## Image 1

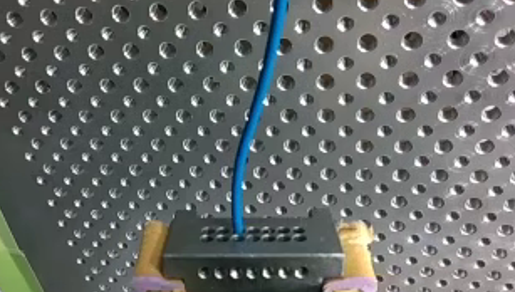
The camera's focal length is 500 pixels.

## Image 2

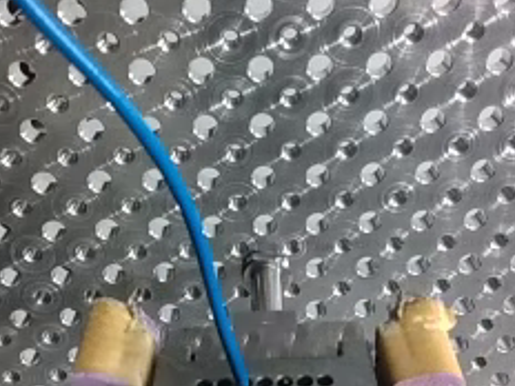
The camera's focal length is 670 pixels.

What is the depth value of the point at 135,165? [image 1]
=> Approx. 313 millimetres
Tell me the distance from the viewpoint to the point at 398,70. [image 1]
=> Approx. 248 millimetres
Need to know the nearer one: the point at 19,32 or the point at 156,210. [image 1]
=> The point at 19,32
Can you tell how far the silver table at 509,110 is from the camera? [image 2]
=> Approx. 234 millimetres
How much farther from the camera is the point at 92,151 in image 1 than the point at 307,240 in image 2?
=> 56 millimetres
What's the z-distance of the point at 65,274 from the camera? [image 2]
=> Approx. 261 millimetres
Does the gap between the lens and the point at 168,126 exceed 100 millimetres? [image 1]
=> Yes
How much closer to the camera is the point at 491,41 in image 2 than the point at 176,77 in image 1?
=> 48 millimetres
